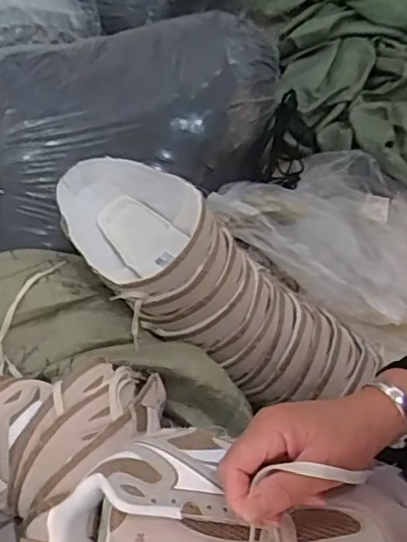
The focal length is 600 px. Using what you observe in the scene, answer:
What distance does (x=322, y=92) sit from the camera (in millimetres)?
1197

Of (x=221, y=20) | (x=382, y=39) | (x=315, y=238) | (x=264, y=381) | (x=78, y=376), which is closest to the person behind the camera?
(x=78, y=376)

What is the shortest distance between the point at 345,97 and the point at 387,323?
1.573 ft

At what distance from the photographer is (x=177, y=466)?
1.371 ft

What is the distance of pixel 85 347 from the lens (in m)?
0.741

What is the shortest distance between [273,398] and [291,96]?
23.63 inches

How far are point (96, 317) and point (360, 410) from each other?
44.5 cm

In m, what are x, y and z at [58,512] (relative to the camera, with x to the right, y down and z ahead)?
(-0.103, 0.170, 0.414)

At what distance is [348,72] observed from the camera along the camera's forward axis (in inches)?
47.33

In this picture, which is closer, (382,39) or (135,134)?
(135,134)

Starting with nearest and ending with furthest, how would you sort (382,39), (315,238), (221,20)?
(315,238)
(221,20)
(382,39)

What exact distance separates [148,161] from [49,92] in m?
0.217

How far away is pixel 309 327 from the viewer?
2.643ft

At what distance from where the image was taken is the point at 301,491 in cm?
36.8

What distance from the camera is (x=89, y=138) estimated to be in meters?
1.017

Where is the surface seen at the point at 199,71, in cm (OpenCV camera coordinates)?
(-0.6, -32.8, 103.9)

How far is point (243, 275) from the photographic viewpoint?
77.4 cm

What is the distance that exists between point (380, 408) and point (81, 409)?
296 mm

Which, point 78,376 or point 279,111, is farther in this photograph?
point 279,111

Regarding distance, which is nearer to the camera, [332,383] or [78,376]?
[78,376]

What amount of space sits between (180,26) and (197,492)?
92.1 centimetres

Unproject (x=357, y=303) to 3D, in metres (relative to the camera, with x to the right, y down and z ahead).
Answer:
(0.239, 0.051, 0.933)

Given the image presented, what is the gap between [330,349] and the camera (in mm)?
802
